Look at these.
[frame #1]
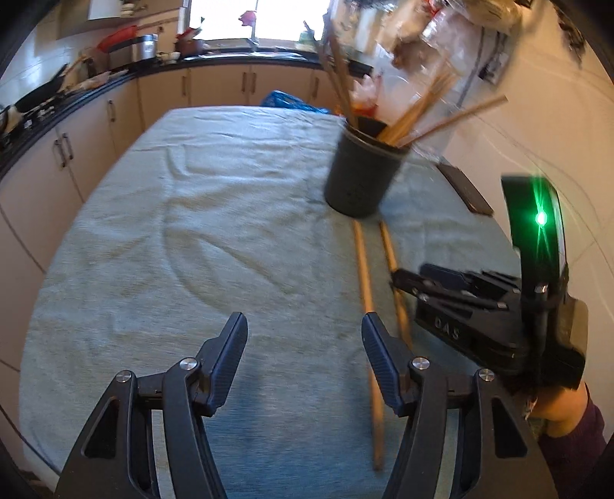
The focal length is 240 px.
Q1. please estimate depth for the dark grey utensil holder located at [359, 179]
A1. Maybe 23.4 centimeters.

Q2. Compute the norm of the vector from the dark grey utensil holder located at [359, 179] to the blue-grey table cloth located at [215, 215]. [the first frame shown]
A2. It comes to 15.6 centimeters.

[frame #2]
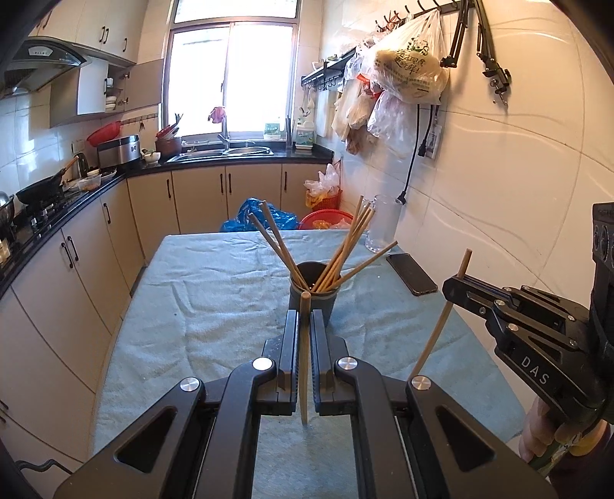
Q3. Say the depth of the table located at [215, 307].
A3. I'd say 42.4 centimeters.

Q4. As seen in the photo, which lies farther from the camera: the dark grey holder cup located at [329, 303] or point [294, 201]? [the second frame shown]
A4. Point [294, 201] sits farther back.

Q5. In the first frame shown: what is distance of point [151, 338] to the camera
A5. I'd say 14.4 centimeters.

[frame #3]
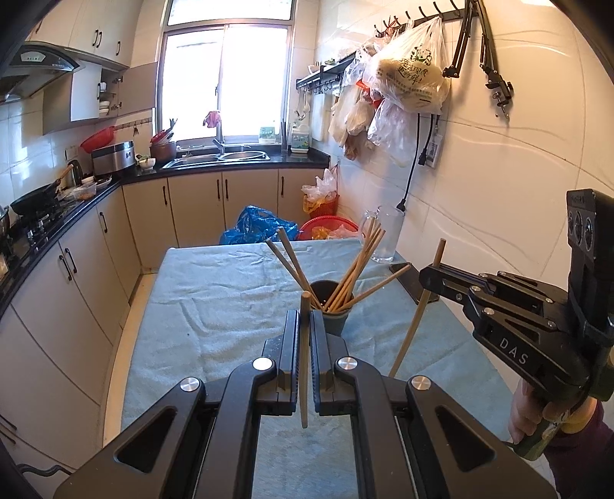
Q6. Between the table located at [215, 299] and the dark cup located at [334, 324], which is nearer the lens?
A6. The dark cup is the nearer one.

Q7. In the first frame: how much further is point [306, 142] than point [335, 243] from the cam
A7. Point [306, 142] is farther by 14.1 centimeters.

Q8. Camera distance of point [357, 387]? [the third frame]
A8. The depth is 6.7 centimeters.

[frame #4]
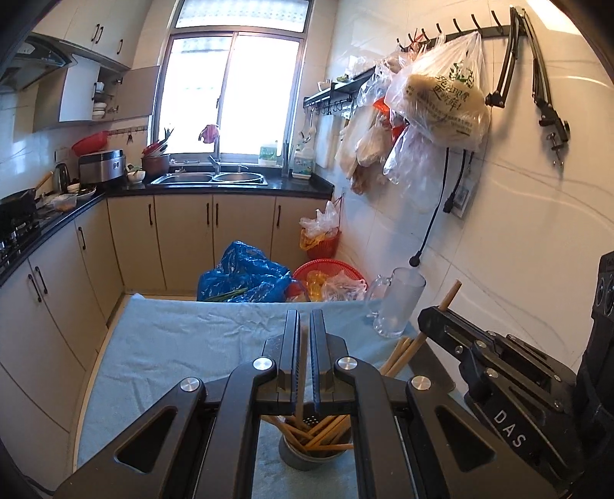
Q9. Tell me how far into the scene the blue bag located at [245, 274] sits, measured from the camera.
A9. Looks like 86.0 centimeters.

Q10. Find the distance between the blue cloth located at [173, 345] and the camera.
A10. About 38.7 centimeters.

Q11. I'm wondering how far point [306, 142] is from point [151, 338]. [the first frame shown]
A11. Roughly 37.4 centimeters.

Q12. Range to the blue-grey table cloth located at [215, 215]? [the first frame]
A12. It's 23.5 centimeters away.

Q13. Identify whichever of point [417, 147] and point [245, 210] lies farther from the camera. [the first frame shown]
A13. Point [417, 147] is the farther one.

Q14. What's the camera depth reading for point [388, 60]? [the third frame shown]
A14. Roughly 46.5 centimeters.

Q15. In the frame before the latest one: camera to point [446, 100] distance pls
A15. It's roughly 52.9 centimeters from the lens.

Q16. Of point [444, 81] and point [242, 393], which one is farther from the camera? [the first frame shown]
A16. point [444, 81]

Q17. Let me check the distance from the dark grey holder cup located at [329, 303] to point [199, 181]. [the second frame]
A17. Close to 137.0 centimeters.

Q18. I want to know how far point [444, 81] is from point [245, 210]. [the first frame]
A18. Close to 28.2 centimeters.

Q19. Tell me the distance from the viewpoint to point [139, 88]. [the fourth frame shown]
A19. Point [139, 88] sits about 113.6 centimeters away.

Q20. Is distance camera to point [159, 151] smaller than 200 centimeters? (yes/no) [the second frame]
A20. yes

